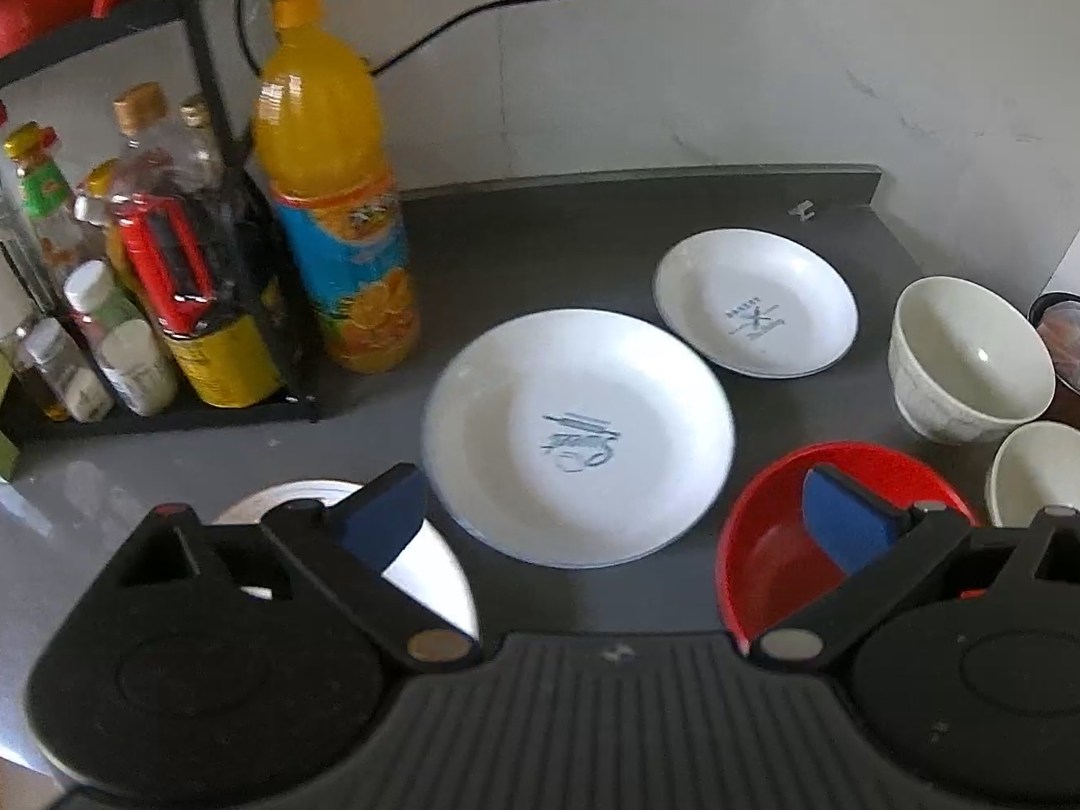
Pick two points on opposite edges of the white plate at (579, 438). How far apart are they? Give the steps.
True size ≈ 20.5 cm
Edge pixels: (422, 438), (733, 438)
Size in the image = 733 − 422 = 311 px
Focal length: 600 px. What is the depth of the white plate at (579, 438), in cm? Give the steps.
Distance from the camera = focal length × true size ÷ size in the image = 600 × 20.5 ÷ 311 = 39.5 cm
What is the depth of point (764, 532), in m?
0.33
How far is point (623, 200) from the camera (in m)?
0.58
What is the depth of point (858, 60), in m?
0.53
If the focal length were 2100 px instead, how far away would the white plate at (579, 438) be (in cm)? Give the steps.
Distance from the camera = focal length × true size ÷ size in the image = 2100 × 20.5 ÷ 311 = 138.4 cm
